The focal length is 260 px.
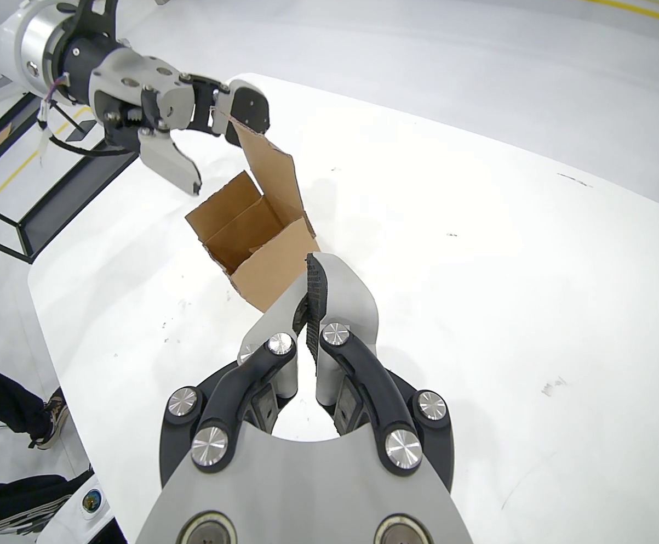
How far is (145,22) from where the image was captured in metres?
3.05

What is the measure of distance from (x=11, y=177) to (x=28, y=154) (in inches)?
11.09

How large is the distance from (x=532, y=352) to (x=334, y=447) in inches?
9.70

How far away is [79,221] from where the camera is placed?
45.0cm

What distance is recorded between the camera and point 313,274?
0.11 metres

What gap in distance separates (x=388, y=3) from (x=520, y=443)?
285.1cm

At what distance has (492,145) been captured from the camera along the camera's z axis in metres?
0.33

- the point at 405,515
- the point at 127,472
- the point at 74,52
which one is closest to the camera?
the point at 405,515

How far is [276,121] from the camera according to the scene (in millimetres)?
445

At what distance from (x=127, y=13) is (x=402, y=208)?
5.43 meters

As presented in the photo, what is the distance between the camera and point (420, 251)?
0.29 m

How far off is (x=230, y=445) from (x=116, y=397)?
346 millimetres

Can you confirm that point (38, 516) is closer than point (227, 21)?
Yes

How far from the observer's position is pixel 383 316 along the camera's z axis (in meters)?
0.27

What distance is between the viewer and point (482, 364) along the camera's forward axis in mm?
235

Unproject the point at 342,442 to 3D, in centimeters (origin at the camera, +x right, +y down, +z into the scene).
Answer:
(0.2, 4.0, 6.1)

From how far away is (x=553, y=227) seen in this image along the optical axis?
272 millimetres

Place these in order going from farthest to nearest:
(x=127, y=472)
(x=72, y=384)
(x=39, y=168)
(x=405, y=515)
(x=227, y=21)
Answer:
1. (x=227, y=21)
2. (x=39, y=168)
3. (x=72, y=384)
4. (x=127, y=472)
5. (x=405, y=515)

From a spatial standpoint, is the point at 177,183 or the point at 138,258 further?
the point at 138,258

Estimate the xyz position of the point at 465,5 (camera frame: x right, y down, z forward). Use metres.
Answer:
(0.952, -1.851, 1.732)

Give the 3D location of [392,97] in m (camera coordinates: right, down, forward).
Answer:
(0.343, -0.986, 1.493)

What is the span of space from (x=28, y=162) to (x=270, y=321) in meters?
3.78

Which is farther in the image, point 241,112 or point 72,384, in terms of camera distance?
point 72,384
